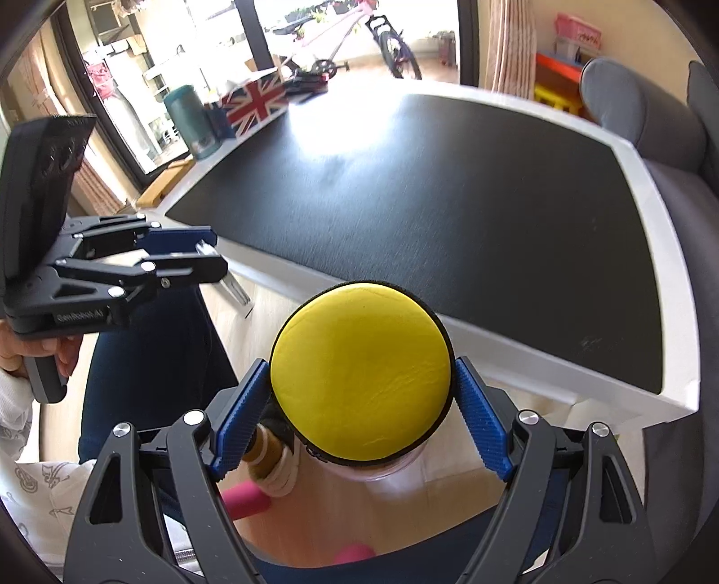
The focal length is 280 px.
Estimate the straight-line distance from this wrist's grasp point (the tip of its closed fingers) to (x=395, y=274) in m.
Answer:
0.10

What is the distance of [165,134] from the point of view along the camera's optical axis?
194.4 cm

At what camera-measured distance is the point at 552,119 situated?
336 millimetres

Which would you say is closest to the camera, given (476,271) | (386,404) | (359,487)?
(386,404)

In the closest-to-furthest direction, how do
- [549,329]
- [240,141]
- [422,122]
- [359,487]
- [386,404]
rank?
[386,404] → [549,329] → [422,122] → [240,141] → [359,487]

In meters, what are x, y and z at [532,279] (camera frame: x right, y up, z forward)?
(0.138, 0.010, 0.190)

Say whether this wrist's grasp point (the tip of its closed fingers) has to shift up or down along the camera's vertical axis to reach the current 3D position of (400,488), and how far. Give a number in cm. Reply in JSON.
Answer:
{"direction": "down", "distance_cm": 37.9}

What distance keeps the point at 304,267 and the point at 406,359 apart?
157 mm

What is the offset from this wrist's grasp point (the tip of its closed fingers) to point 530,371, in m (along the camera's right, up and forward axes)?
(0.125, -0.022, 0.041)

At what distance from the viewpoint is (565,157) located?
27.1 cm

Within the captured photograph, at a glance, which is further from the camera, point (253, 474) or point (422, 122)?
point (253, 474)

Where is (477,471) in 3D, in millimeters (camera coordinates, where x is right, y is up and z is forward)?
(251, -384, 458)

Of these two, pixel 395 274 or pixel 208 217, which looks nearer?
pixel 395 274

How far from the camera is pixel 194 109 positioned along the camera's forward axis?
35.0 centimetres

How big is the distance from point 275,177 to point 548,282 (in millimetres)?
326

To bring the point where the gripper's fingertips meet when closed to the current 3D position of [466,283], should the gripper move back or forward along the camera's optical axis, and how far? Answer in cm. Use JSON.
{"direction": "forward", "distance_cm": 7.0}

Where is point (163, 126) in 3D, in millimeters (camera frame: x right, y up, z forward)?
(-1961, 1658, 1865)

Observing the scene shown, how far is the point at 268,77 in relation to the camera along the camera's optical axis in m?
0.42

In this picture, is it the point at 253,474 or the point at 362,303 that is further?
the point at 253,474

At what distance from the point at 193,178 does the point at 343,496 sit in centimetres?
69.1

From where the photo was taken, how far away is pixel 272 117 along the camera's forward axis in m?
0.47

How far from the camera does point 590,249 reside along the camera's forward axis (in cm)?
19.3

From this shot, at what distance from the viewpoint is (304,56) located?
1169 millimetres

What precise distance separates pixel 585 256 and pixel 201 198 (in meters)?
0.47

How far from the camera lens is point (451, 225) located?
231mm

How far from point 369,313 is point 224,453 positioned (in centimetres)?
7.2

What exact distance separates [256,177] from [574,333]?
0.39 meters
